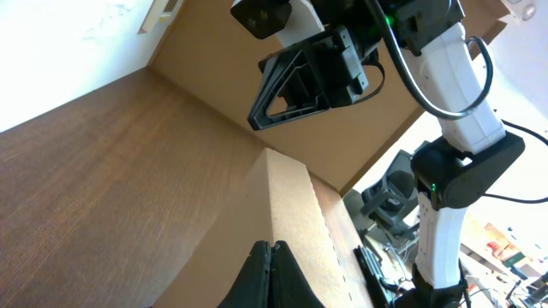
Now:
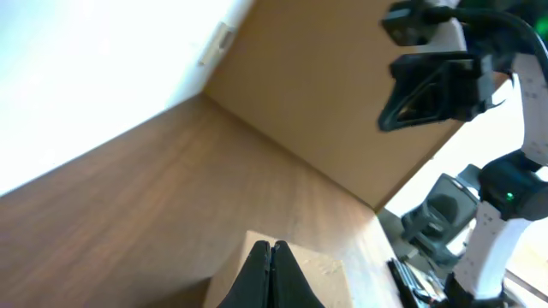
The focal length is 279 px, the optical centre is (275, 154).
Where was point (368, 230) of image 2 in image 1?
[334, 216]
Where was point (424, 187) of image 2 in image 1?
[383, 164]
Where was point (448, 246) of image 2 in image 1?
[404, 219]
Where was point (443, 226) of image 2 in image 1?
[400, 200]
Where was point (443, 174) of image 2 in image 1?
[400, 151]
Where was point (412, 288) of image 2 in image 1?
[379, 277]
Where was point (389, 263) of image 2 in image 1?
[355, 251]
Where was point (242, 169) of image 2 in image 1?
[197, 158]
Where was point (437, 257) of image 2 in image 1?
[394, 229]
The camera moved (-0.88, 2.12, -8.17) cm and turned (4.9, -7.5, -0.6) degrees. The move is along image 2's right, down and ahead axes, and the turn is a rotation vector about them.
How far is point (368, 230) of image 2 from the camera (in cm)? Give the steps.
In image 1: (334, 216)
Lens distortion: small
Without the rotation = (334, 216) rotated by (-4.9, 7.5, 0.6) degrees = (375, 245)
Shift in y = 245 - 230 = 15 px
Pixels from centre = 245 - 154 = 91 px
Depth = (focal length * move down - pixels from centre * move ahead) / shift = (279 * 2.12 - 91 * (-8.17)) / 15 = (591.48 - (-743.47)) / 15 = 1334.95 / 15 = 89.0 cm
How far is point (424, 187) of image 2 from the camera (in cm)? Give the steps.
In image 1: (383, 164)
Lens distortion: small
Without the rotation = (383, 164) rotated by (-4.9, 7.5, 0.6) degrees = (428, 191)
Shift in x = 428 - 424 = 4 px, too small to triangulate
Depth by eye: about 275.1 cm
